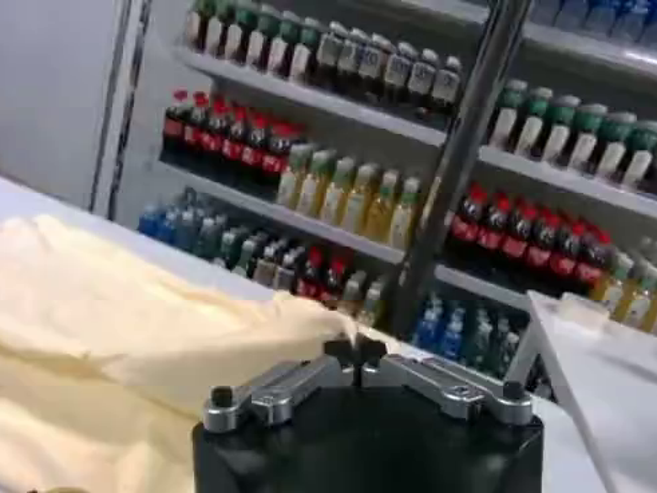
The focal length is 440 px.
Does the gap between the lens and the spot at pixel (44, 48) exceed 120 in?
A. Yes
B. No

B

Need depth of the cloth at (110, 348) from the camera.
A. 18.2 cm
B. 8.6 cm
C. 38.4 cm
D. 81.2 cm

C

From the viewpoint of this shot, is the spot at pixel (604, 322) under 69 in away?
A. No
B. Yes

B

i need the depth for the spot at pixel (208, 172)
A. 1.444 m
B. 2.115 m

A

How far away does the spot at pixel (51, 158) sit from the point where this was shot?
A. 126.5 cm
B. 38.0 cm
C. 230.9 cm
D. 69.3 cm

C

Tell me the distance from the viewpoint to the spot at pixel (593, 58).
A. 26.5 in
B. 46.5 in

B

